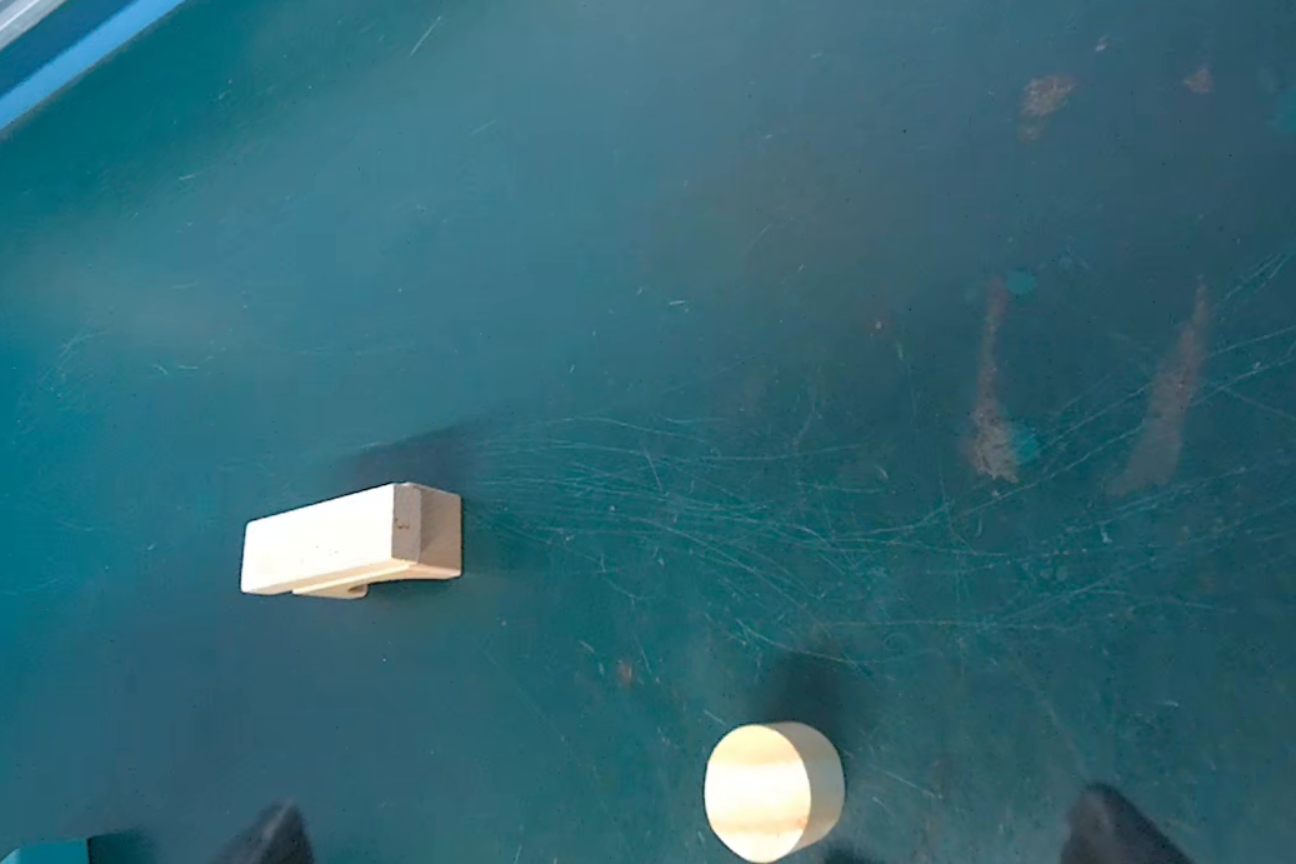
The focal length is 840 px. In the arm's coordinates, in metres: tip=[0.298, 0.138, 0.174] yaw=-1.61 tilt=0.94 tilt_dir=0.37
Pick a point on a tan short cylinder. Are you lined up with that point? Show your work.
Tan short cylinder: at (771, 789)
Going straight down, the gripper lands at: (939, 761)
Error right in the picture ≈ -0.038 m
Error up in the picture ≈ -0.005 m
Picture right, in the arm's axes = (cos(yaw), sin(yaw)) = (cos(-1.61), sin(-1.61)) = (-0.039, -0.999)
Picture up, in the arm's axes = (-sin(yaw), cos(yaw)) = (0.999, -0.039)
Move = error right × picture right + error up × picture up = -0.038 × (-0.039, -0.999) + (-0.005) × (0.999, -0.039) = (-0.004, 0.038) m
New position = tip + move = (0.298, 0.138) + (-0.004, 0.038) = (0.294, 0.176) m
Length of the move = √((-0.004)² + 0.038²) = 0.038 m
Lined up (within 0.02 m)? 0.038 ≥ 0.02, so no
